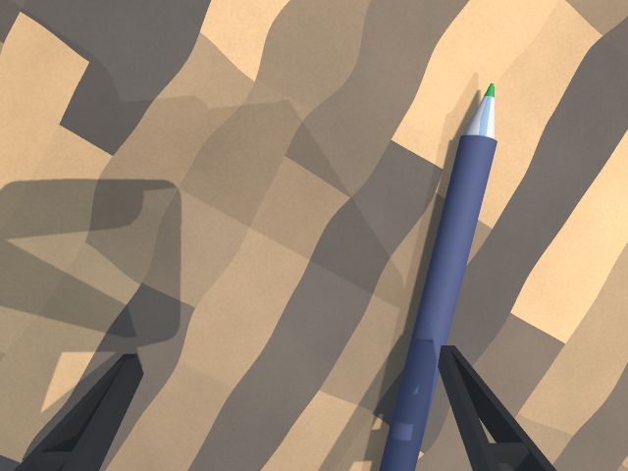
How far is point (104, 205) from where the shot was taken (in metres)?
0.105

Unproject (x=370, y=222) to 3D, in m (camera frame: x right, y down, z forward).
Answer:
(0.016, -0.004, 0.109)

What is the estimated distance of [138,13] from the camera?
0.101 meters

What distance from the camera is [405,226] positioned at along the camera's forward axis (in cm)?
11.0

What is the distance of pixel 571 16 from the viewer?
0.351ft

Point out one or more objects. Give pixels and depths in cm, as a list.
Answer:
- pen (442, 287): 10.3 cm

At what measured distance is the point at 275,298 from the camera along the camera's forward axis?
4.33 inches

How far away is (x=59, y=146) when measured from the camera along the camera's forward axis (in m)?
0.103

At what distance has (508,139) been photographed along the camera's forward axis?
10.9cm

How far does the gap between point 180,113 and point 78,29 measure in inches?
1.28

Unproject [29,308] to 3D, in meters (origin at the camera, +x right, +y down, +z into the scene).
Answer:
(-0.077, 0.020, 0.107)

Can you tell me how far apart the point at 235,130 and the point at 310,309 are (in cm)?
5.3

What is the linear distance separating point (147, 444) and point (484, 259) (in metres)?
0.110

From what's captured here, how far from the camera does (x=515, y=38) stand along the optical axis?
0.351 feet

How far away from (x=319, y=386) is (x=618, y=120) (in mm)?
114
